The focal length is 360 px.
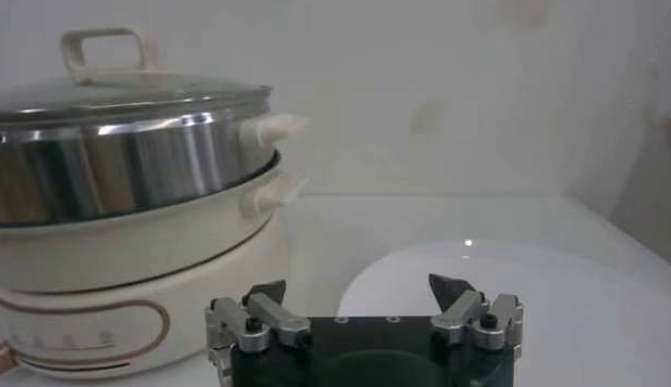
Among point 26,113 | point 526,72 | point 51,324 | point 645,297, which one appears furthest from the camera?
point 526,72

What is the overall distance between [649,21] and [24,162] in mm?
815

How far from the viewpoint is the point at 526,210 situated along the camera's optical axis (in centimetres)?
60.0

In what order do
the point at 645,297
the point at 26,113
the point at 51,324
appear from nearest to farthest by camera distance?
the point at 26,113, the point at 51,324, the point at 645,297

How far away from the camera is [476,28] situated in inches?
23.09

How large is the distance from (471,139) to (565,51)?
20.2cm

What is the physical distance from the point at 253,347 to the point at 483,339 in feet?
0.305

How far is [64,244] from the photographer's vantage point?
245mm

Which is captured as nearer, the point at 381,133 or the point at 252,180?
the point at 252,180

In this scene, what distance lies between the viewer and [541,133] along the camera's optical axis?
2.067 ft

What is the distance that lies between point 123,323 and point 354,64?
20.17 inches

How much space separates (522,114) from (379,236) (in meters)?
0.347

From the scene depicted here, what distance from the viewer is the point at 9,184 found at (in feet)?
0.753

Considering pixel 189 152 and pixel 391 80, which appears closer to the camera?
pixel 189 152

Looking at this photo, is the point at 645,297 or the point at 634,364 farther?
the point at 645,297

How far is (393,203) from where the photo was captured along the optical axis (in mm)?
648

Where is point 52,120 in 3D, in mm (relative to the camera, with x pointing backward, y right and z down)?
(-226, -177, -45)

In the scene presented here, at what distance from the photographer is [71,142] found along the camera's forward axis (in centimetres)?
23.0

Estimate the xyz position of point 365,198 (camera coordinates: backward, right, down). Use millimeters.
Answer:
(-671, 56, 10)

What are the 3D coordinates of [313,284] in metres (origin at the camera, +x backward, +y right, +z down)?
(-0.422, -0.026, 0.108)

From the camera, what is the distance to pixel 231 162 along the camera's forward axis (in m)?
0.301

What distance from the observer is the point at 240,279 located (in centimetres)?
33.5

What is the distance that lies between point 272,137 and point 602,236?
50.2cm
